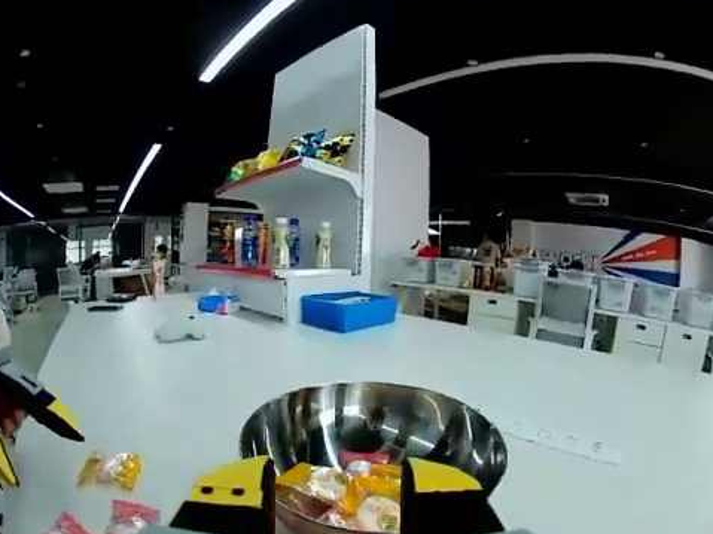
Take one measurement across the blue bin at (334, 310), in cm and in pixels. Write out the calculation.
True span ≈ 30.5 cm
Opposite edges: (302, 312), (395, 312)
Apparent span = 395 − 302 = 93 px
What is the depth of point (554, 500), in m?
0.215
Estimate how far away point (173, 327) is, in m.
0.804
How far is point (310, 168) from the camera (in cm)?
95.7
